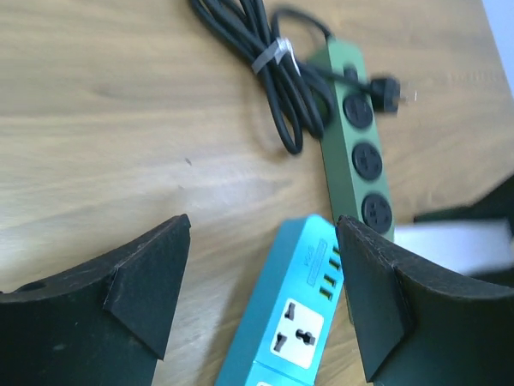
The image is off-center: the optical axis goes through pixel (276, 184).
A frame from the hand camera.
[request] Tell me where the small teal adapter is, measured from the fingertips: x, y, z in cm, camera axes x right, y down, z forward.
[reply] [0.8, 7.8, 5.6]
[request] State the position of the green power strip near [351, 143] relative to the fingertips of the gripper as x, y, z values in cm, with the camera axes being x right, y down, z forward.
[reply] [6.8, -5.0, 12.9]
